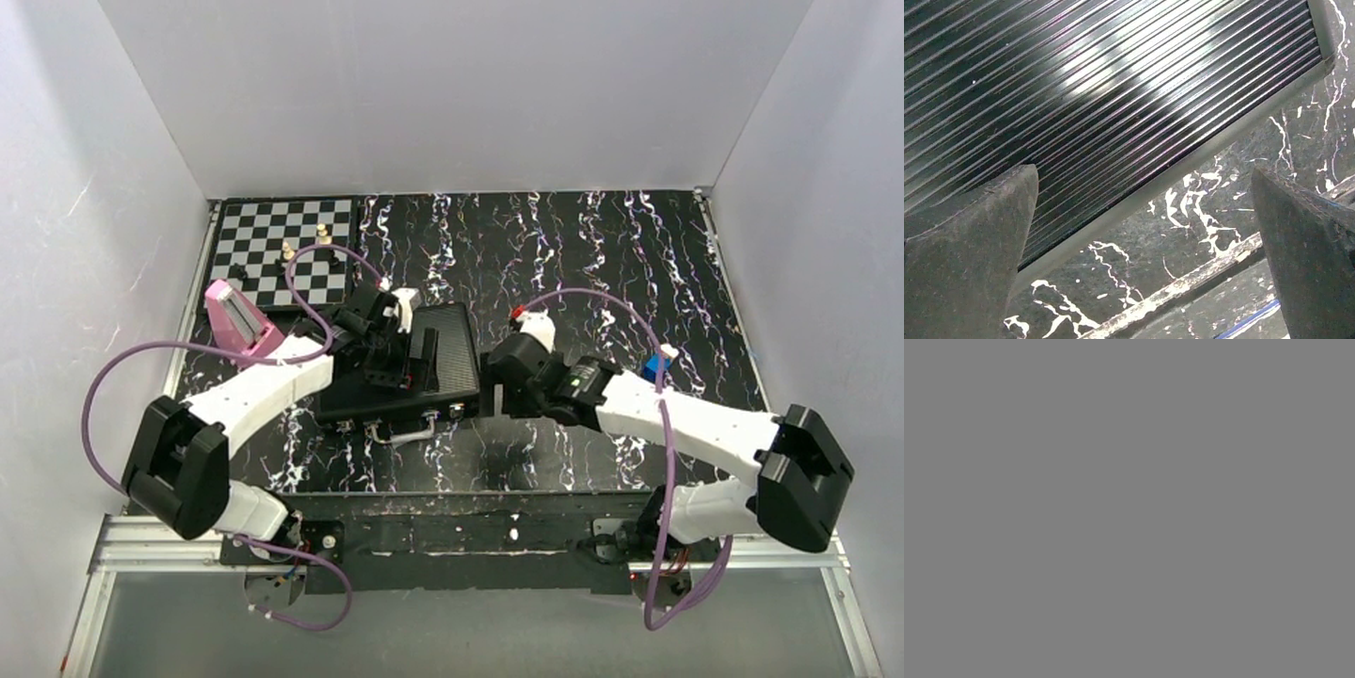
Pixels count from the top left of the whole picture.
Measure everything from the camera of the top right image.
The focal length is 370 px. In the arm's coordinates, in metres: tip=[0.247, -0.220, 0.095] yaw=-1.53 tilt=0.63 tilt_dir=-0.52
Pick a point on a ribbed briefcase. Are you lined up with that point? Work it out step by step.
Ribbed briefcase: at (1090, 43)
Spot straight below the gripper: (1130, 159)
Gap right in the picture ≈ -0.016 m
Gap up in the picture ≈ 0.051 m
Picture right, in the arm's axes = (cos(yaw), sin(yaw)) = (cos(-1.53), sin(-1.53)) = (0.041, -0.999)
Picture up, in the arm's axes = (-sin(yaw), cos(yaw)) = (0.999, 0.041)
Move = gap right · picture right + gap up · picture up = -0.016 · (0.041, -0.999) + 0.051 · (0.999, 0.041) = (0.050, 0.018) m
Goal = tip + move = (0.247, -0.220) + (0.050, 0.018) = (0.297, -0.202) m
Length of the move = √(0.050² + 0.018²) = 0.053 m
Lined up (within 0.02 m)? 0.053 ≥ 0.02, so no
